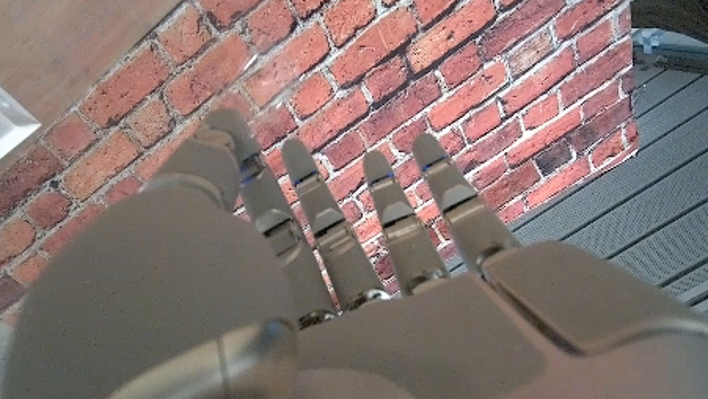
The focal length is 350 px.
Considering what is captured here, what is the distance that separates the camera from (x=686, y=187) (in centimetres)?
158.1

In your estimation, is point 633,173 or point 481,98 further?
point 633,173

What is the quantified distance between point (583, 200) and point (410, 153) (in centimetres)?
138.7

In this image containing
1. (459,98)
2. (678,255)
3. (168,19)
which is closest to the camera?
(168,19)

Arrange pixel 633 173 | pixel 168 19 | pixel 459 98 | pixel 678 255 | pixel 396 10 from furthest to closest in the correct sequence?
pixel 633 173
pixel 678 255
pixel 459 98
pixel 396 10
pixel 168 19

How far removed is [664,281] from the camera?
53.93 inches

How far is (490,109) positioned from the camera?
2.699 ft

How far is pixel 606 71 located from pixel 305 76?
0.690m

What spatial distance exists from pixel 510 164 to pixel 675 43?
189.5cm

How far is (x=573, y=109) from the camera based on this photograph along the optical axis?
2.877 feet

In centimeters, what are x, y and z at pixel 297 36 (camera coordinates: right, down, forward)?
(-10.8, -27.8, 66.5)

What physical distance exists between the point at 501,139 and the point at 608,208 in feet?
3.873

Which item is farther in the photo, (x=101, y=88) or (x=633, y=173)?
(x=633, y=173)

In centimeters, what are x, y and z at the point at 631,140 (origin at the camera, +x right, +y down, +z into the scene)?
(70.7, -13.5, 94.9)

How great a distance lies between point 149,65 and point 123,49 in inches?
2.21

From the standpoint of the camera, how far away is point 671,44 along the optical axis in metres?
2.072

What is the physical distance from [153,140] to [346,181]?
41.2 centimetres

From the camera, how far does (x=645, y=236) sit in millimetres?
1524

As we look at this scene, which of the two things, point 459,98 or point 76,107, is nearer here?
point 76,107

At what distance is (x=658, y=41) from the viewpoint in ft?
6.983

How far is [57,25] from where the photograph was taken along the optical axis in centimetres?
29.9

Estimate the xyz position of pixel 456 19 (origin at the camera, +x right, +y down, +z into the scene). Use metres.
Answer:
(0.197, -0.322, 0.718)

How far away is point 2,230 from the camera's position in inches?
27.26
